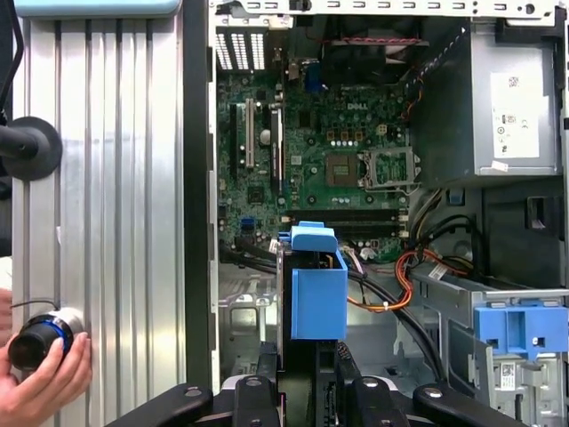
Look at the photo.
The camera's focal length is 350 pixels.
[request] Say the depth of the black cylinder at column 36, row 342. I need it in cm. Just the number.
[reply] 40.5
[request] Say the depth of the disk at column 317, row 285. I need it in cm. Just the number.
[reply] 12.6
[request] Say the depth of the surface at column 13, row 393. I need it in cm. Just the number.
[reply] 38.3
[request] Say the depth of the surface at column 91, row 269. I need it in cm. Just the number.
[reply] 45.6
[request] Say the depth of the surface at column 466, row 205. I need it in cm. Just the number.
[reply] 46.8
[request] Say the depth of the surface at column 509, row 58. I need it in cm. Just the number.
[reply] 32.0
